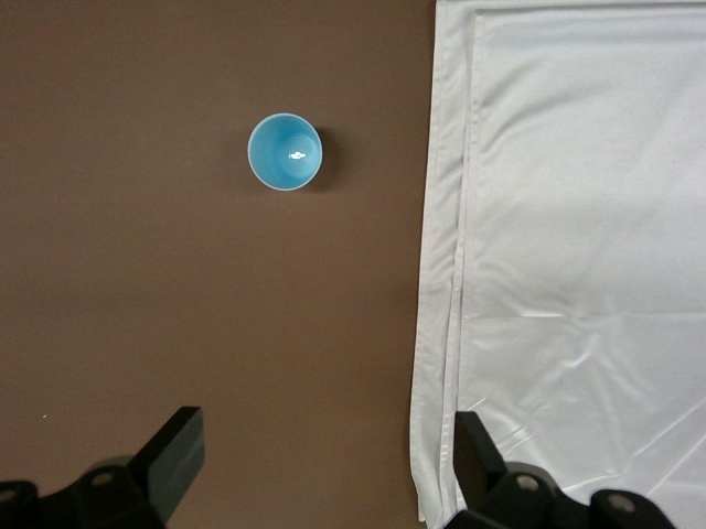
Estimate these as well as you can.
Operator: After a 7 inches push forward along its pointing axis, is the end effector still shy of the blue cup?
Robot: yes
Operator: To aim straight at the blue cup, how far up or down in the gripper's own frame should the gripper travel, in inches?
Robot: up by 6.7 inches
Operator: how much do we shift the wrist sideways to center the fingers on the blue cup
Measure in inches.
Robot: left by 3.0 inches
